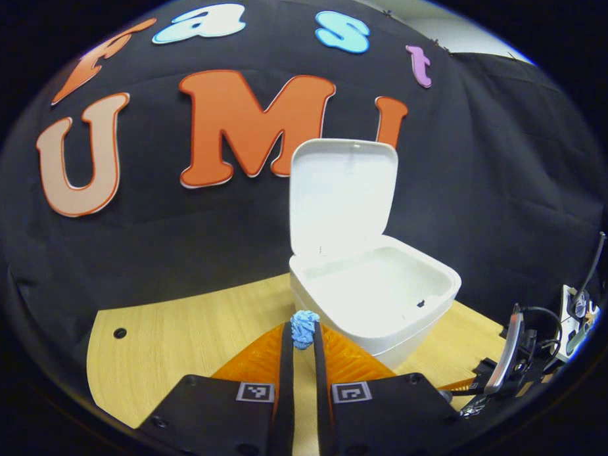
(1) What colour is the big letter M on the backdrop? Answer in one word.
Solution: Orange
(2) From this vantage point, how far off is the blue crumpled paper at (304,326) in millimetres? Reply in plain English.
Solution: The blue crumpled paper at (304,326) sits about 117 mm away.
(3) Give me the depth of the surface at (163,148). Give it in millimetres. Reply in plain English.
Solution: Approximately 347 mm.
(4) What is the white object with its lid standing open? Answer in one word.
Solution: Box
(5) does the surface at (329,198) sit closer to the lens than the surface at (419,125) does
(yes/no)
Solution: yes
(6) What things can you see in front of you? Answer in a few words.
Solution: Open white box, small blue crumpled item, wooden table, colourful letters, black curtain, gripper fingers, another device
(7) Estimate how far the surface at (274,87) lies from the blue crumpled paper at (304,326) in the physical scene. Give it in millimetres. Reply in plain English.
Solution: 517 mm or so.
